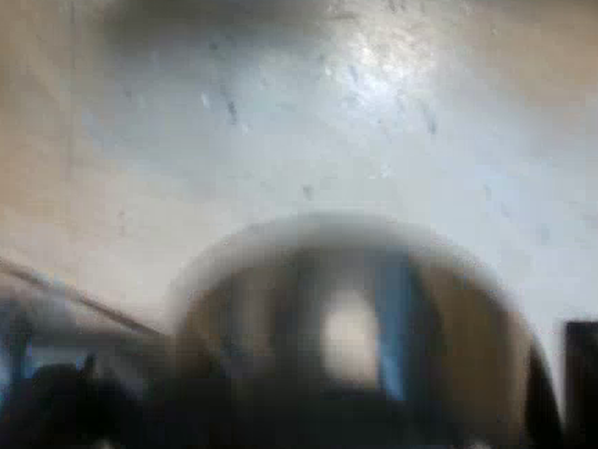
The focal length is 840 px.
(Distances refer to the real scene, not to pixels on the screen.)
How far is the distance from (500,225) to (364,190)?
4.6cm

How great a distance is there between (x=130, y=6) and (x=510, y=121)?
0.132 metres

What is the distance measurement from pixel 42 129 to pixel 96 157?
2.4 centimetres

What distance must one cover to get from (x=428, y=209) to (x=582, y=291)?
54 millimetres

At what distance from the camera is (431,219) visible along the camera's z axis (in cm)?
27.6

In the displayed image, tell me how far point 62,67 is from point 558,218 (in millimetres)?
181

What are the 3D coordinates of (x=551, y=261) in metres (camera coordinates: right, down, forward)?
(0.080, 0.012, 0.266)

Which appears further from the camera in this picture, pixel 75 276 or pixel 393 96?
pixel 75 276

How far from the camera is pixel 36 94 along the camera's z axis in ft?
1.041

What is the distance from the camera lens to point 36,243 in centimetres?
34.6

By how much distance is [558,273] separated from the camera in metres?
0.267

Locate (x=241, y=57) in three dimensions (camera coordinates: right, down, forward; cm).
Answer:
(-1.9, -5.5, 28.0)

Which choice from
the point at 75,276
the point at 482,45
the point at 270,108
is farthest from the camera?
the point at 75,276

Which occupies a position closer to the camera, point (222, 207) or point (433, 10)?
point (433, 10)

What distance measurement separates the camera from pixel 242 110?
0.287 meters

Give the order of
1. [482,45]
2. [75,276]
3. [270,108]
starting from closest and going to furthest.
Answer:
[482,45] → [270,108] → [75,276]

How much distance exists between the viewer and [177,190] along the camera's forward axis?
1.017ft

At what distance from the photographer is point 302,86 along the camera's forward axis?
0.903ft

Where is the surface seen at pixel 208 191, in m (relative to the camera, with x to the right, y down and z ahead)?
(-0.033, -0.012, 0.305)

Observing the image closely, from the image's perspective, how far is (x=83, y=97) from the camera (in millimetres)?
310

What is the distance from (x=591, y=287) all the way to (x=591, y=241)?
1.6 cm

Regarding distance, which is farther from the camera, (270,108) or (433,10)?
(270,108)

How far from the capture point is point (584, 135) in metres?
0.248
